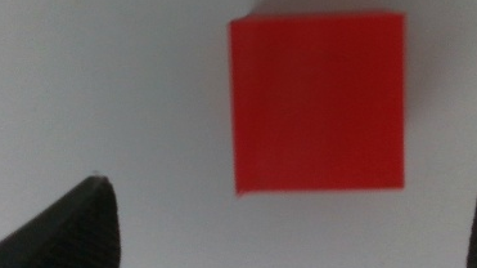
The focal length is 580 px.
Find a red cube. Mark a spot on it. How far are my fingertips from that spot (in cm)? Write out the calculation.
Where the fingertips would meet: at (287, 232), depth ≈ 11.9 cm
Red cube: at (320, 103), depth ≈ 16.7 cm
Forward = object depth - fingertip depth = 16.7 - 11.9 = 4.8 cm
Right of the fingertips ≈ 1.3 cm
Down from the fingertips ≈ -2.4 cm
Distance = √(forward² + right² + down²) = √(4.8² + 1.3² + (-2.4)²) = 5.5 cm
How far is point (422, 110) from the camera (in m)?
0.210
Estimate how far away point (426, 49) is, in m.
0.208
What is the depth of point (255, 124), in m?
0.169
